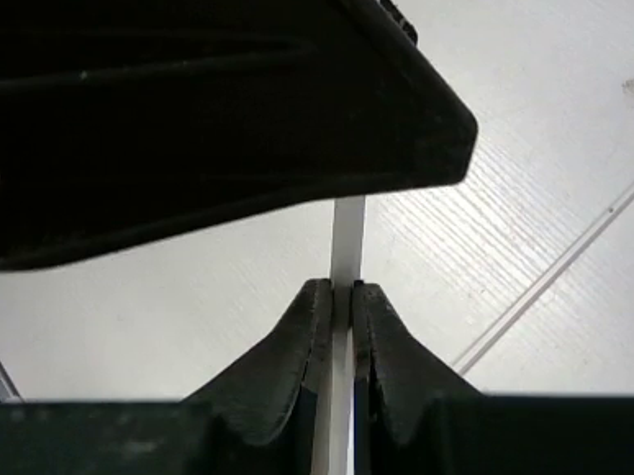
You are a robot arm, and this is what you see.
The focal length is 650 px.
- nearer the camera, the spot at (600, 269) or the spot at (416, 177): spot at (416, 177)
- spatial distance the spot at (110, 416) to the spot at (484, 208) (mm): 394
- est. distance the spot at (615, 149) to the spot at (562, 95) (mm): 51
